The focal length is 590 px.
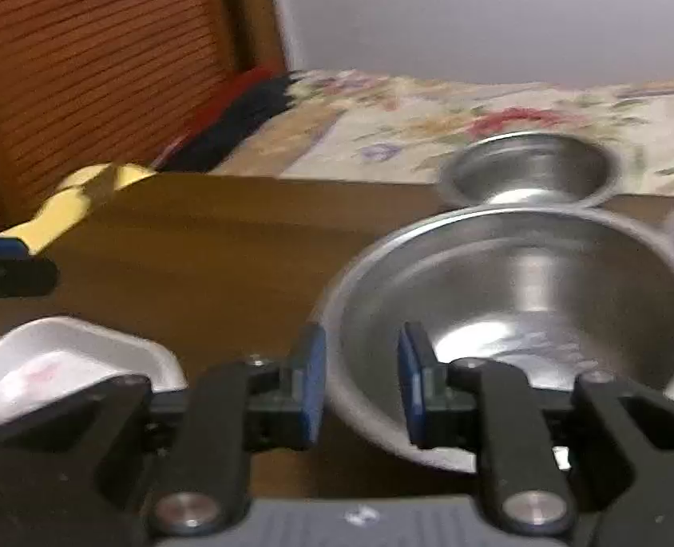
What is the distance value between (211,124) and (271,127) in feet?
0.461

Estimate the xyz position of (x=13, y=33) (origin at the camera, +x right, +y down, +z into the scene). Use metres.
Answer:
(-0.585, -0.407, 0.872)

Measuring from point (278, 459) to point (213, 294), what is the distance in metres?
0.161

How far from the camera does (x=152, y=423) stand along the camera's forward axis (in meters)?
0.091

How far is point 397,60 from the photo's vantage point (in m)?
2.269

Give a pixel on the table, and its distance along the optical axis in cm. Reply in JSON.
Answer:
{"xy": [233, 234], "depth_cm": 47.4}

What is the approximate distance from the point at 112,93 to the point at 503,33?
4.911 feet

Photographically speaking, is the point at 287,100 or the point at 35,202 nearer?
the point at 35,202

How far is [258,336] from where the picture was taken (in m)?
0.362

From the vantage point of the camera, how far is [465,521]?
2.30 inches

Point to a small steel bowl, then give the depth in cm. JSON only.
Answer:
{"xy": [529, 165], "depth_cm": 40.7}

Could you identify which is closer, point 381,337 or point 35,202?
point 381,337

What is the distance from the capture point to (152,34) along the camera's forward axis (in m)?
1.170

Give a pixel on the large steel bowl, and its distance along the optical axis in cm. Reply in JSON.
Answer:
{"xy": [522, 320], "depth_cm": 30.5}

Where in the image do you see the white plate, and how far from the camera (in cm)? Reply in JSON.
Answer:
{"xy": [41, 377], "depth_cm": 33.8}

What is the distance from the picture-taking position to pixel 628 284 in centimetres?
26.4

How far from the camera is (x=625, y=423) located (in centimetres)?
7.3

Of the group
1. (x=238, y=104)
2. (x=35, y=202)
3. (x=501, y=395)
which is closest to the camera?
(x=501, y=395)

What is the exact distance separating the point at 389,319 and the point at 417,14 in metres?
2.105

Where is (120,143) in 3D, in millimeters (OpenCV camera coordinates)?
(-456, -263, 1155)

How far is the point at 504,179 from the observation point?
0.417m
